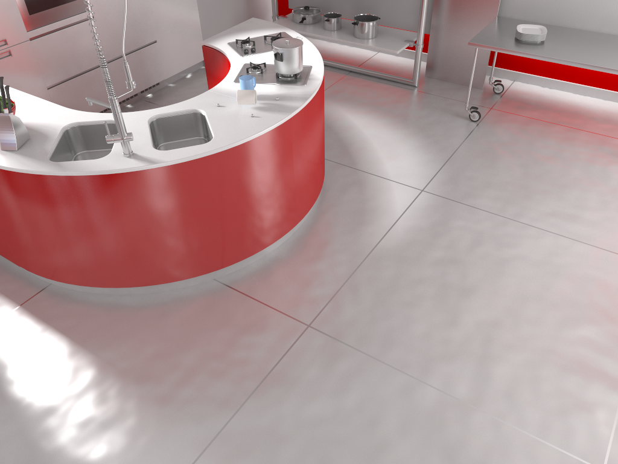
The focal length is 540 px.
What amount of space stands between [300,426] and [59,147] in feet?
6.19

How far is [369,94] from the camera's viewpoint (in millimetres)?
5119

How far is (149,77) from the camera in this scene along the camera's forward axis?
16.8ft

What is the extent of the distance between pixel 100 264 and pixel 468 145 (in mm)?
2948

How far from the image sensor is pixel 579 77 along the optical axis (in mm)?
4942

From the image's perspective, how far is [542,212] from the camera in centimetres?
365

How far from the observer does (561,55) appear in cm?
400

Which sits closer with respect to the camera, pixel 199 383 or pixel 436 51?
pixel 199 383

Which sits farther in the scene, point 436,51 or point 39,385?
point 436,51

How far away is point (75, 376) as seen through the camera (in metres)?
2.71

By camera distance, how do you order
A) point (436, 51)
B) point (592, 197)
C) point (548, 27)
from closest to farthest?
1. point (592, 197)
2. point (548, 27)
3. point (436, 51)

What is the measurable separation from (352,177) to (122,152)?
1.84 meters

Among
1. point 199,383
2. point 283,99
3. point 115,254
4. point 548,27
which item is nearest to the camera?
point 199,383

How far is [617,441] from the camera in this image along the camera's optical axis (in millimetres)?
2376

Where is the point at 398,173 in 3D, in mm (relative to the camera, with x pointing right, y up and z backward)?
(676, 442, -4062)

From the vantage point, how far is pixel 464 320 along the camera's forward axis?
9.62 feet

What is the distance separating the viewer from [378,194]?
3862mm

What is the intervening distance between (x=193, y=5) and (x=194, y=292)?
337 cm

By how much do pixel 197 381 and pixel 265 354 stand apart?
0.37 m

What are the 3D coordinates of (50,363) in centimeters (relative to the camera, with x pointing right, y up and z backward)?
(-134, -68, -278)

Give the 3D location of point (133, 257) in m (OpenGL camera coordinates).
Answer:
(-0.96, -0.14, -2.92)

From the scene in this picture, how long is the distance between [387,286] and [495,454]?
1.09m

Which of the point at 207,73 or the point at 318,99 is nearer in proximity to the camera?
the point at 318,99
